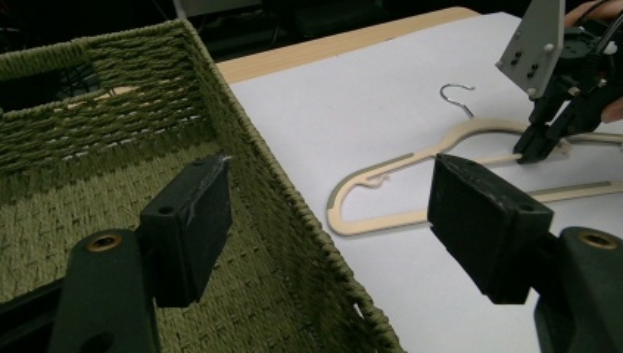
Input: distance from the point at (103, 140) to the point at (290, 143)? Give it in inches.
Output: 7.8
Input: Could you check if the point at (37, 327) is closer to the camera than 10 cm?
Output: yes
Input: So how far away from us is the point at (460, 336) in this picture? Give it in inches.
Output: 8.8
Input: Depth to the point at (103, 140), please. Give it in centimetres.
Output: 33.3
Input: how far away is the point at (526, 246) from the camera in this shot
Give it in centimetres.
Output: 7.3
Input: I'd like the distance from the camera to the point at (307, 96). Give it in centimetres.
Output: 41.9
